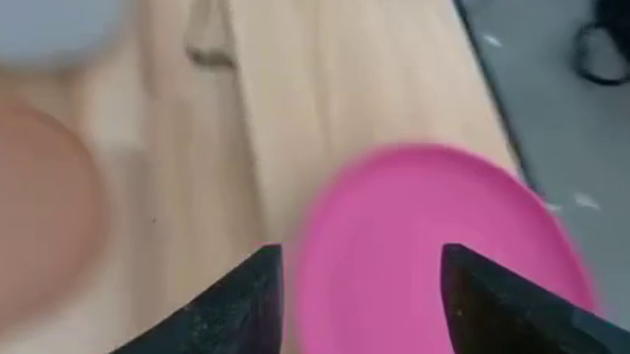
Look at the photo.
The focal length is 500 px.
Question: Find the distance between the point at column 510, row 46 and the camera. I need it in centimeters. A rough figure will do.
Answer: Roughly 210 cm.

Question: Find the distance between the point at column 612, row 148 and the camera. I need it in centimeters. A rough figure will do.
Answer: Roughly 202 cm.

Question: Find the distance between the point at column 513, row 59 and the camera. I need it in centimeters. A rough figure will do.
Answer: Roughly 207 cm.

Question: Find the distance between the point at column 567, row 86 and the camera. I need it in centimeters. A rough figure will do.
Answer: Roughly 210 cm.

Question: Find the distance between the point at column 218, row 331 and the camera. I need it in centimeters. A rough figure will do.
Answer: Roughly 7 cm.

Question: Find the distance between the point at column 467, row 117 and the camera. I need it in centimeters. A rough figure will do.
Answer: Roughly 38 cm.

